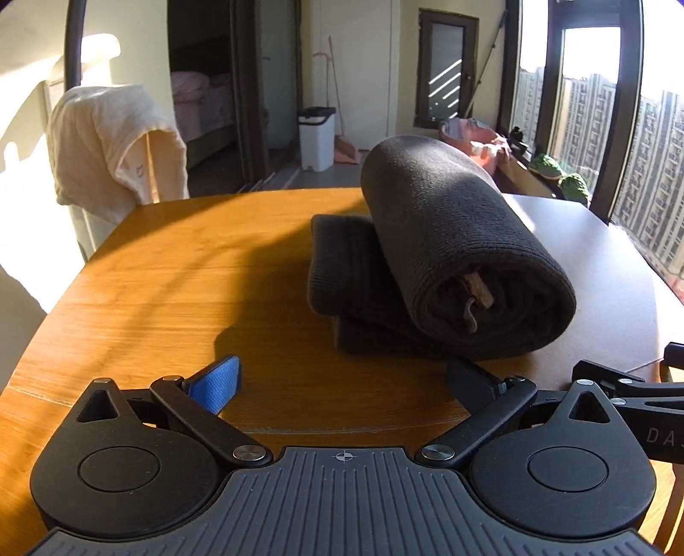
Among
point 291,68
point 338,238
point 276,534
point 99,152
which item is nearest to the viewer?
point 276,534

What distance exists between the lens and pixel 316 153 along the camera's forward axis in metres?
1.887

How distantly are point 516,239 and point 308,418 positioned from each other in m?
0.121

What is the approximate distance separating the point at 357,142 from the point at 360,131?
0.292 feet

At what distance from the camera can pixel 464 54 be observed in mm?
1820

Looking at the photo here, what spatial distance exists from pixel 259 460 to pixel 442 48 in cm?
262.7

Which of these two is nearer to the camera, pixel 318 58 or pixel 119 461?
pixel 119 461

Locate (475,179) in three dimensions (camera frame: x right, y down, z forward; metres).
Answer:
(0.067, -0.052, 0.146)

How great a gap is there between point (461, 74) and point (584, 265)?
94.11 inches

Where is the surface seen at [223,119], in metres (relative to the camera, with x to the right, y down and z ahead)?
(-0.915, -1.239, 2.086)

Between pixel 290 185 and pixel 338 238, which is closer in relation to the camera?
pixel 338 238

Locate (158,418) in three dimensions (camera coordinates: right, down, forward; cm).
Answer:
(-5.7, 4.2, 8.0)

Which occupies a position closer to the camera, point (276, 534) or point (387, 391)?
point (276, 534)

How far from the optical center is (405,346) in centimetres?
16.3

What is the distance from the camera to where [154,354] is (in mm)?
165

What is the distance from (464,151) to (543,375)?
1.850 meters

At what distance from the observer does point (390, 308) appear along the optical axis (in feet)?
0.516

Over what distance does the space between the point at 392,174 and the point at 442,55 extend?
8.088ft

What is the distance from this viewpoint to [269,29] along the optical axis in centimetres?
161.5

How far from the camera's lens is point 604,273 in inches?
9.17

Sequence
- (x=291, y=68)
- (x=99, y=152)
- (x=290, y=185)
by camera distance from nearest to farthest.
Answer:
(x=99, y=152) < (x=290, y=185) < (x=291, y=68)

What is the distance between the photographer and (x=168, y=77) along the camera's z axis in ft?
2.038

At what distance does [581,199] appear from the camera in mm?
1083
